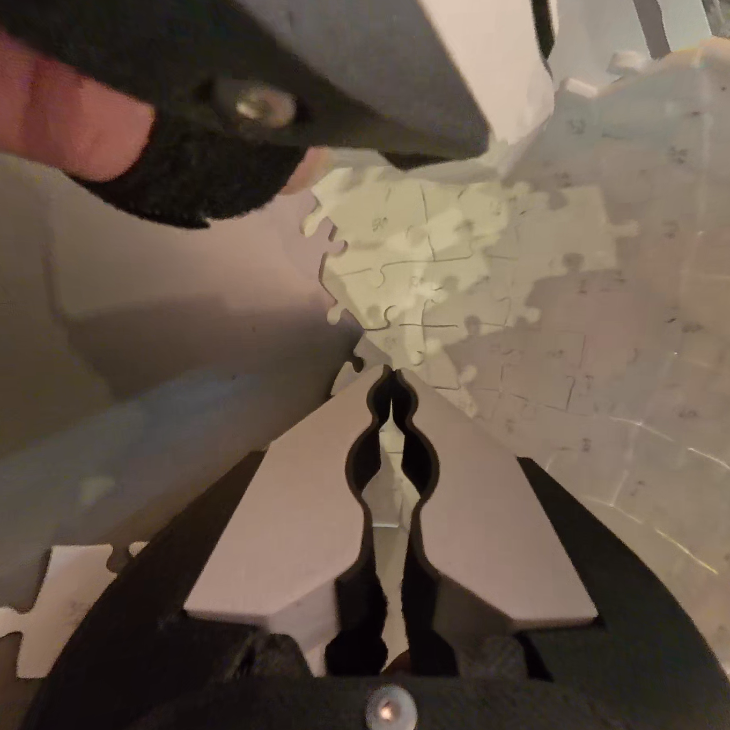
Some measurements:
The camera's distance to point 167,318 comes out to 12.7 centimeters.
The distance separating point 167,318 and point 621,461 is roughly 12.7 centimeters.
Along the camera's viewing axis, point 407,363 is 14.5 centimeters out.
